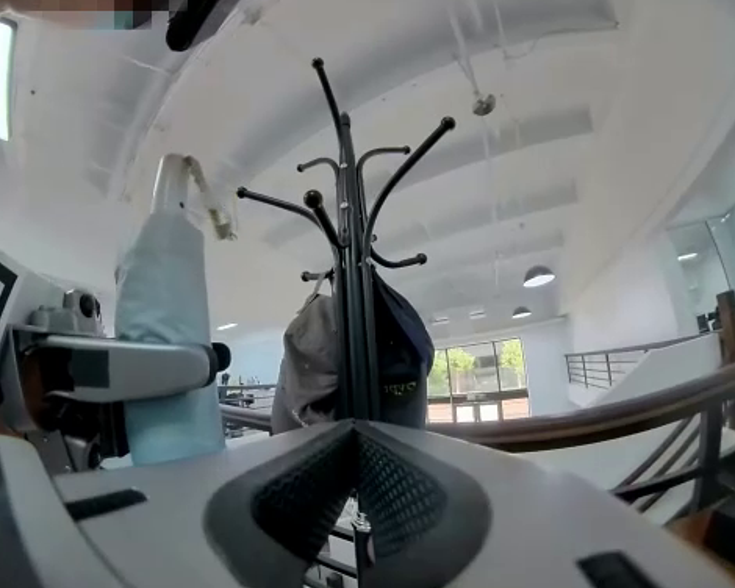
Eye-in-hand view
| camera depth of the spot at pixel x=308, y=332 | 0.3 m |
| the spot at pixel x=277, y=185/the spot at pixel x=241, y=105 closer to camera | The spot at pixel x=241, y=105 |
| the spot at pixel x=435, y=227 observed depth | 4.2 m |
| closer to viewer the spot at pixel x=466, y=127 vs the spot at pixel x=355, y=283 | The spot at pixel x=355, y=283 |
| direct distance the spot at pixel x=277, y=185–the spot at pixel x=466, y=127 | 2.6 m |
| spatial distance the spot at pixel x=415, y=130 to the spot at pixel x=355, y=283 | 3.1 m |
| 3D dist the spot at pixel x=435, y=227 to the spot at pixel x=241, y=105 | 3.5 m |
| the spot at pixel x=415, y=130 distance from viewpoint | 2.6 m |
